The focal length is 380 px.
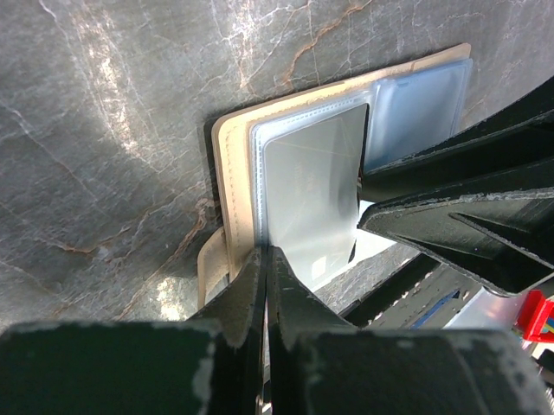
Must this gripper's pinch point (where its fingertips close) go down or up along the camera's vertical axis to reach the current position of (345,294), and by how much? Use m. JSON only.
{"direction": "down", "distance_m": 0.033}

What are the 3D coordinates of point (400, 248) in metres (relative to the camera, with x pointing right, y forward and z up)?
(0.082, 0.249, -0.027)

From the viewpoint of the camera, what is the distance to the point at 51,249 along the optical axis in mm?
99

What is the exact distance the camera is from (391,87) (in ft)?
0.529

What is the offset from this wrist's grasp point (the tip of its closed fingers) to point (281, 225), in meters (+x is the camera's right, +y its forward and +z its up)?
(0.006, 0.002, 0.012)

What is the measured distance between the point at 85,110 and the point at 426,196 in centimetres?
12.4

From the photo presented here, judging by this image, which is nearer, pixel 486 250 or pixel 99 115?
pixel 99 115

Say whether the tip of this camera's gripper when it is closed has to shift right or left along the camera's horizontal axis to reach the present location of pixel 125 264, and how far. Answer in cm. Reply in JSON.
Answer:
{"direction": "left", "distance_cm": 4.3}

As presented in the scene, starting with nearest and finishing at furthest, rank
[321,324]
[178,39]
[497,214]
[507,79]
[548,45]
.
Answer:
[321,324], [178,39], [497,214], [507,79], [548,45]

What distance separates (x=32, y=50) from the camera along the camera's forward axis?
79 mm

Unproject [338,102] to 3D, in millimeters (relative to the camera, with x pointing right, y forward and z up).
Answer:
(24, 144, 40)

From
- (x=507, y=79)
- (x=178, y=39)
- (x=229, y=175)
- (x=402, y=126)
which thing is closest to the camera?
(x=178, y=39)

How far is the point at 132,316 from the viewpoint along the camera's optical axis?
0.126 metres

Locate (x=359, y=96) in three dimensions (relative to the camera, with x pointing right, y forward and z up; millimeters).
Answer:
(33, 151, 45)

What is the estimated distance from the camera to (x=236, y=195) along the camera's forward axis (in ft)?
0.427

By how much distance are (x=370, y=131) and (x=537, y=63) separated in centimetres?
20.4

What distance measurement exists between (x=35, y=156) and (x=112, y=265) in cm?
4.0

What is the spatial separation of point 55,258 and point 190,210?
41 millimetres

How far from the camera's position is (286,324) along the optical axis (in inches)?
3.04

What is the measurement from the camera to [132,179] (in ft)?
0.349

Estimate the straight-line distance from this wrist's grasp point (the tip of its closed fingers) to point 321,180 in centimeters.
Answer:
3.8

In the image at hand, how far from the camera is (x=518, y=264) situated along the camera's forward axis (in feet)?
0.557

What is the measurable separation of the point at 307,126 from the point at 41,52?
8.5 centimetres

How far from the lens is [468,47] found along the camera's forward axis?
0.654 feet

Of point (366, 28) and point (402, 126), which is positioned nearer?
point (366, 28)

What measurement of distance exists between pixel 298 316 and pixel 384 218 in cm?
8.7

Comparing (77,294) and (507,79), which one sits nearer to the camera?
(77,294)
